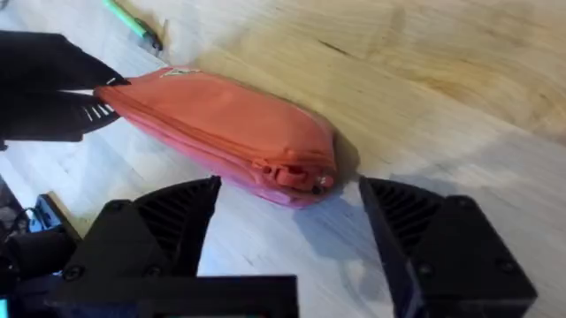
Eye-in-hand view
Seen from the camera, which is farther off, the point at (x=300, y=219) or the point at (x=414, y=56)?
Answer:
The point at (x=300, y=219)
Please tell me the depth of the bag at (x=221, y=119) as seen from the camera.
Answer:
23.2 centimetres
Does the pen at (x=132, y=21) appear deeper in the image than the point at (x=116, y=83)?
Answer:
Yes
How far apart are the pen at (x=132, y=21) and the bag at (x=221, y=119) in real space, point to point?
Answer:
25.9 centimetres
